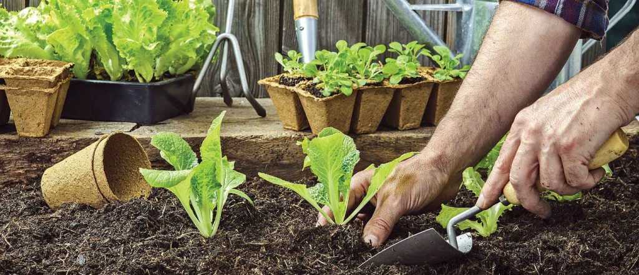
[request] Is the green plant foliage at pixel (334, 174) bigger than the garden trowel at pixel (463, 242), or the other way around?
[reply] The garden trowel
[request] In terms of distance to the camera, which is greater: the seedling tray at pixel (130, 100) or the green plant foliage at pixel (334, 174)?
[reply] The seedling tray
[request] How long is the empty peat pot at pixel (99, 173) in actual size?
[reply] About 11.5 cm
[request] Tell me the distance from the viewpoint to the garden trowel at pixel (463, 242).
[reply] About 89.8 cm
